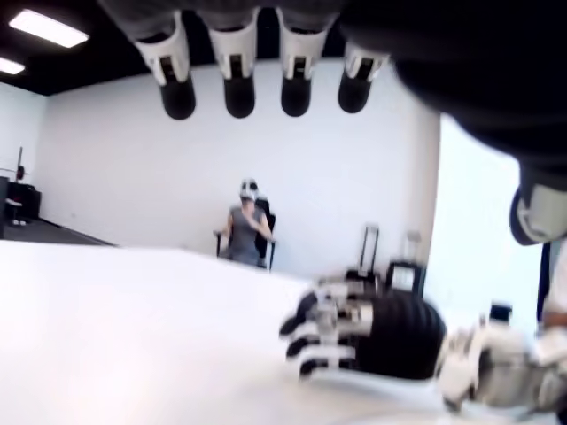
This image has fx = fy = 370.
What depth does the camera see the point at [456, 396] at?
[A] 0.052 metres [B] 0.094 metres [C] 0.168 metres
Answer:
C
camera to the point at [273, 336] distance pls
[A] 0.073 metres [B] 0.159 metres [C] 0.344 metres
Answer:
C
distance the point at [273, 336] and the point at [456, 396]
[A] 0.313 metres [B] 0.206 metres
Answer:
B
